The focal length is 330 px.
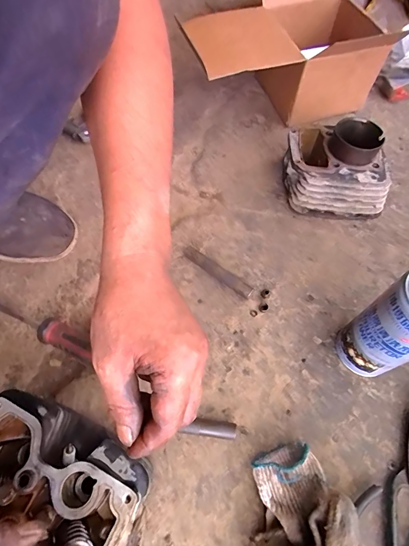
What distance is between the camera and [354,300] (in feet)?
1.45

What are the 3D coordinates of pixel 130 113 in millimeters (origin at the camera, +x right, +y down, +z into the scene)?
(-57, -122, 254)

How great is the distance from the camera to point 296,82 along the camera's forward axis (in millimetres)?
540

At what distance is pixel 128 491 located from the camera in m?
0.26

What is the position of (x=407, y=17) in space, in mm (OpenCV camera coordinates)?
(492, -619, 806)

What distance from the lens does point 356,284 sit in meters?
0.46

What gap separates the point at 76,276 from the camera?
0.45 m

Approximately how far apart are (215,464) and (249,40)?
1.832 ft

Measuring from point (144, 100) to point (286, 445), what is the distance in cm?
35.9

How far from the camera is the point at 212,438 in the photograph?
1.166 ft

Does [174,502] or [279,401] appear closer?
[174,502]

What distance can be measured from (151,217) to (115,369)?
0.11m

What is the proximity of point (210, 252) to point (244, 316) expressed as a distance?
10.5 centimetres

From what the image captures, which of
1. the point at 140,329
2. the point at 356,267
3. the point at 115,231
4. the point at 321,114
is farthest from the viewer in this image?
the point at 321,114

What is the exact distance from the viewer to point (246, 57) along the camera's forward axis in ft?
1.53

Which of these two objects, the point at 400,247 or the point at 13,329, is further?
the point at 400,247

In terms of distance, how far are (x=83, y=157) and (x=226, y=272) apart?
32.4 centimetres

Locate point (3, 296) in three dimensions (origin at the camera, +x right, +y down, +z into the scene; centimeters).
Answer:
(-26.2, 3.1, 43.4)

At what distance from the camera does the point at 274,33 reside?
52.5 cm

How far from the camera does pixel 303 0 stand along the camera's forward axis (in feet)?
1.81

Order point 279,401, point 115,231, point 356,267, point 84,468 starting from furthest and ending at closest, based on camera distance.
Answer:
point 356,267 > point 279,401 > point 84,468 > point 115,231

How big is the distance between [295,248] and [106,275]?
316 millimetres

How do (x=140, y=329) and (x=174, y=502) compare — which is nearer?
(x=140, y=329)
